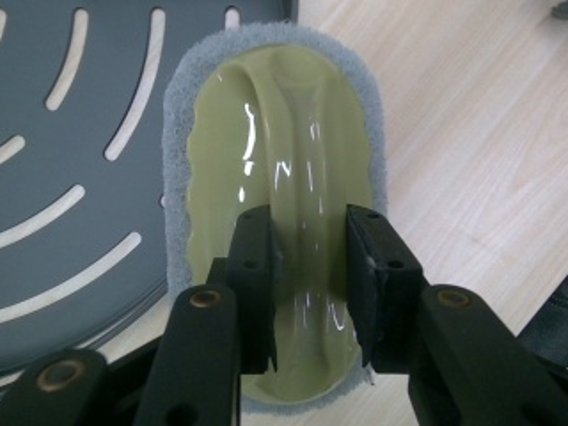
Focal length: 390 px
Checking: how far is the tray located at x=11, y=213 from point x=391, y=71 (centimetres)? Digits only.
23
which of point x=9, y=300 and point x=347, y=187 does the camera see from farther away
point x=9, y=300
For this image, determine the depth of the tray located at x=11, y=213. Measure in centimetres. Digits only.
21
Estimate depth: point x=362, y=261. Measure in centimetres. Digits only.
9
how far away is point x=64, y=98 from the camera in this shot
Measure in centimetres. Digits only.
20
